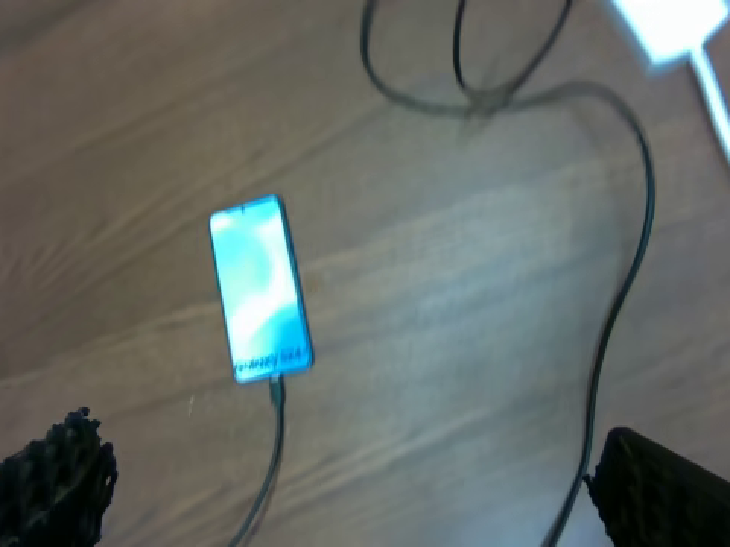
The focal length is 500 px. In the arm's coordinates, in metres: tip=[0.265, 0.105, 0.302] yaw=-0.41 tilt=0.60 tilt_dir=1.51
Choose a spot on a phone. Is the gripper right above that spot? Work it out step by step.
Phone: pixel (269, 347)
Going straight down, the gripper lands at: (453, 364)
Gap right in the image ≈ -0.157 m
Gap up in the image ≈ 0.012 m
Image right, in the arm's axes = (cos(yaw), sin(yaw)) = (cos(-0.41), sin(-0.41)) = (0.917, -0.399)
Image up, in the arm's axes = (-sin(yaw), cos(yaw)) = (0.399, 0.917)
Move = gap right × image right + gap up × image up = -0.157 × (0.917, -0.399) + 0.012 × (0.399, 0.917) = (-0.139, 0.074) m
Goal = tip + move = (0.265, 0.105) + (-0.139, 0.074) = (0.126, 0.179) m
Length of the move = √((-0.139)² + 0.074²) = 0.157 m
Lined up (within 0.02 m)? 0.157 ≥ 0.02, so no
